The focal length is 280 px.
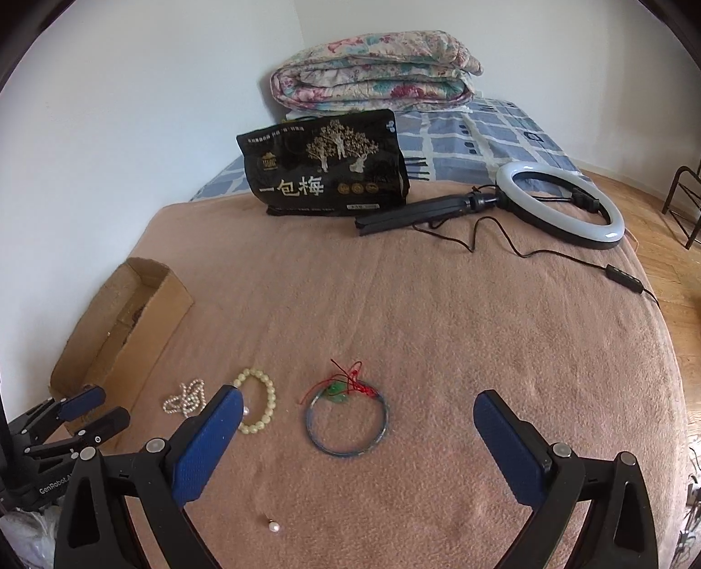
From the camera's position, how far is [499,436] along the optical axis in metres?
0.07

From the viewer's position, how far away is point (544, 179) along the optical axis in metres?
0.43

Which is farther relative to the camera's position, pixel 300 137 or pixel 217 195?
pixel 217 195

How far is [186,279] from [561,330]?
0.50 meters

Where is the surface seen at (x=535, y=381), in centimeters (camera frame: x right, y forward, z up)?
(16.7, 20.1, -8.4)

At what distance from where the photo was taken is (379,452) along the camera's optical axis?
0.622 ft

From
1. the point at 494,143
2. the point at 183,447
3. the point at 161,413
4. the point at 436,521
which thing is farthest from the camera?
the point at 494,143

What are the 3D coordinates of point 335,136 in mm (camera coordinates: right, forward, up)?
(-20, 323, 189)

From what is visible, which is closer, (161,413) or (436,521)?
(436,521)

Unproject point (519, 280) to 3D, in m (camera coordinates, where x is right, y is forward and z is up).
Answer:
(0.193, 0.279, 0.008)

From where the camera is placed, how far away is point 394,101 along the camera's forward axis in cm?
84.0

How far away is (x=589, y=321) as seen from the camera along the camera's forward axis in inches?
8.80

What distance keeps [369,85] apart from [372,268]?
2.759ft

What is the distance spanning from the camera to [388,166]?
0.33 metres

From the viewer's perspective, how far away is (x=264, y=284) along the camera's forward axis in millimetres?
341

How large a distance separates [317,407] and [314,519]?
100 millimetres

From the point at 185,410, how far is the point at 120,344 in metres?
0.20

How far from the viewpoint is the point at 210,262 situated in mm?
398

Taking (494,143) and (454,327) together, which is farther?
(494,143)

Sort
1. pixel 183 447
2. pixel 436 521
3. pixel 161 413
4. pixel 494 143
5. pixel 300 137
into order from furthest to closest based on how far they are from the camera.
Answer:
pixel 494 143, pixel 300 137, pixel 161 413, pixel 436 521, pixel 183 447

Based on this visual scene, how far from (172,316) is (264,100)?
95.8 cm

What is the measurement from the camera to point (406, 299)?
28.9cm

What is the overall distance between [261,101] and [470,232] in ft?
3.17
